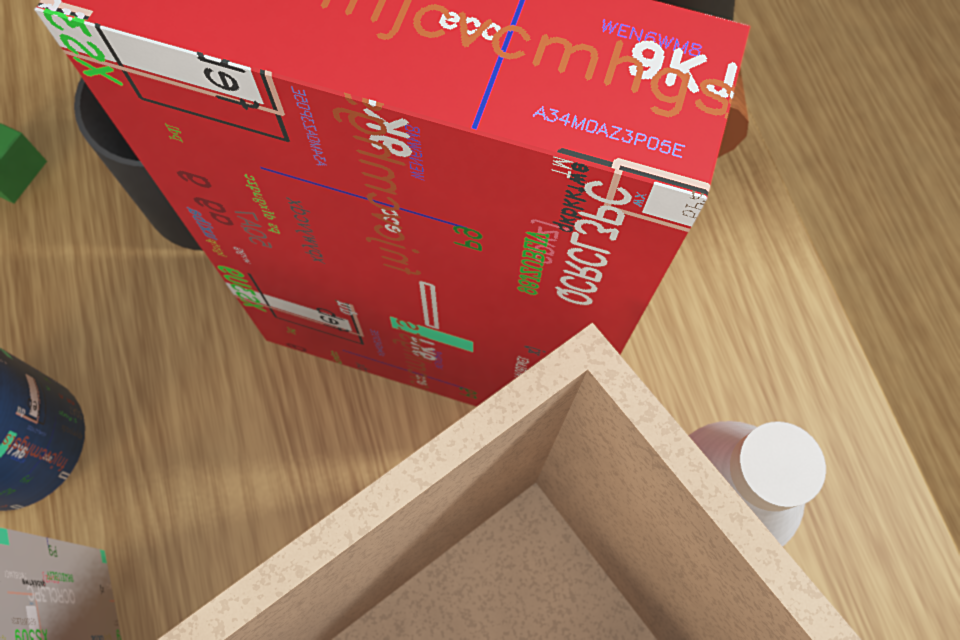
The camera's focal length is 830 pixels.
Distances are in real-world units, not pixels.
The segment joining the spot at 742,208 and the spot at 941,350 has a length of 113.2 cm.
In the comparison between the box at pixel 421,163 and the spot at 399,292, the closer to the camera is the box at pixel 421,163.
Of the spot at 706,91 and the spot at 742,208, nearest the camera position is the spot at 706,91.
